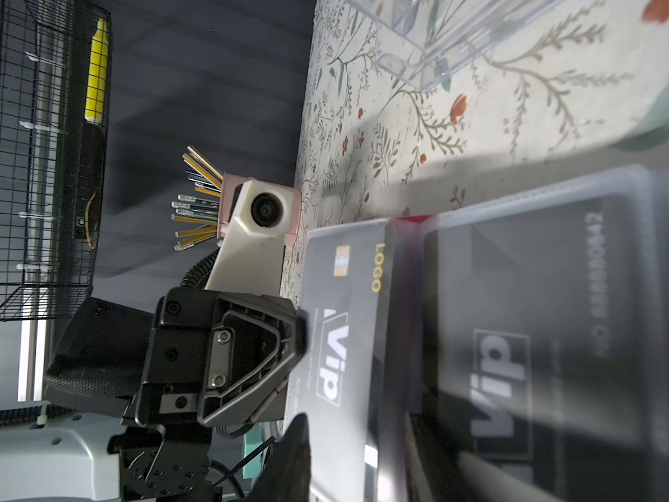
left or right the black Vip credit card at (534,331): Right
